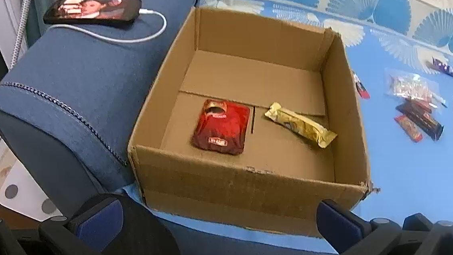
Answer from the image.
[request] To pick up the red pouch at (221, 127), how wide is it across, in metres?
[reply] 0.079 m
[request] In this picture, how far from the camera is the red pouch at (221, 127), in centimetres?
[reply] 47.4 cm
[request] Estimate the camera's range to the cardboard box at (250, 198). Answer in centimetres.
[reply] 35.2 cm
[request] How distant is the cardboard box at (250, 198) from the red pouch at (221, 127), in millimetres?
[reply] 153 mm
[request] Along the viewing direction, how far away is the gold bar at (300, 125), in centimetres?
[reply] 47.2 cm
